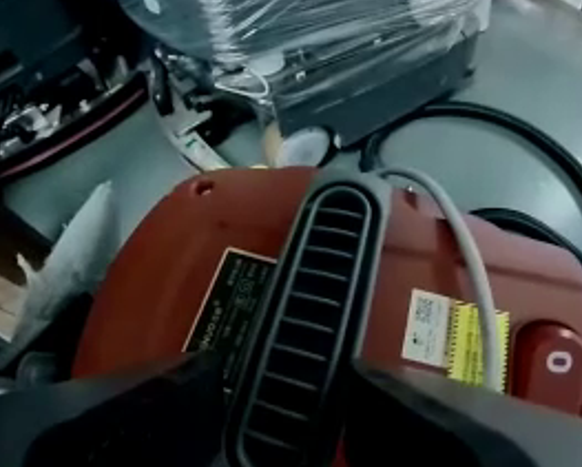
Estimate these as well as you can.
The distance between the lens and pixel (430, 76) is 24.8 inches.
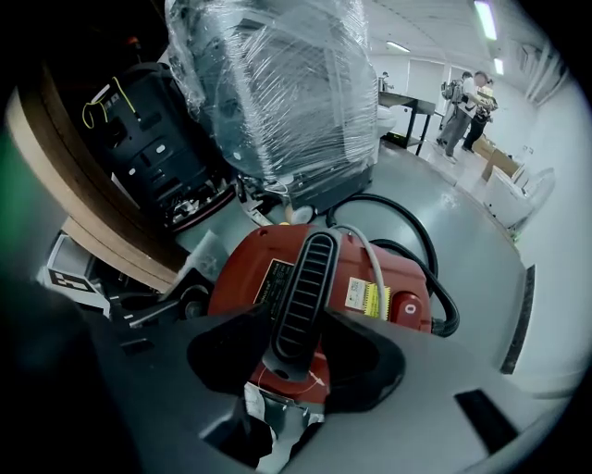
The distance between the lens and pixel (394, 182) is 31.8 inches.
